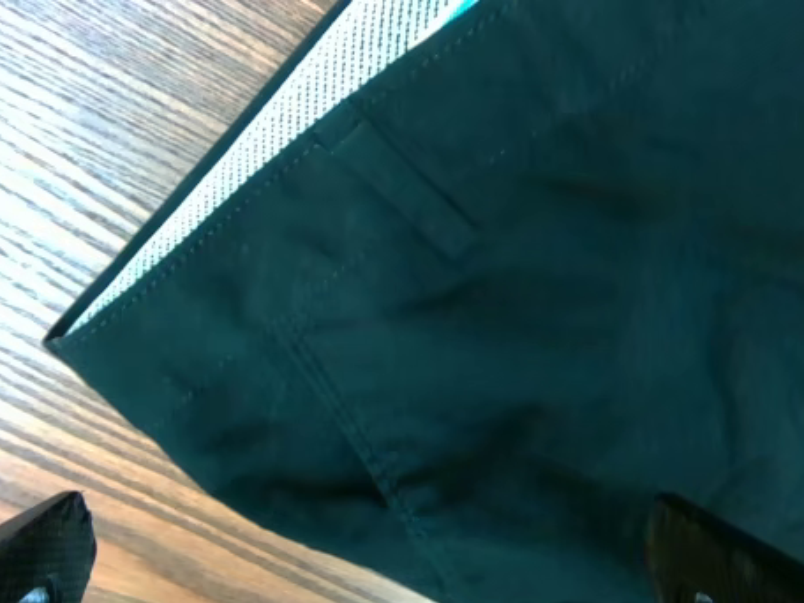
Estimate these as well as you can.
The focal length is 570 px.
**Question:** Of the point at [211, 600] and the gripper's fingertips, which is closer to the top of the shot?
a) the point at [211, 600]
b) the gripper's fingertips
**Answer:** b

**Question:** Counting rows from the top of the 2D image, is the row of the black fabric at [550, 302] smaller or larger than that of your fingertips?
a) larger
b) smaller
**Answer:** b

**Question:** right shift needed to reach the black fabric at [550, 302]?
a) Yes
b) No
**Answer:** a

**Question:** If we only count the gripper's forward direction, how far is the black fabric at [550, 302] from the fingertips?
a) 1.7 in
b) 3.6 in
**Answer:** b

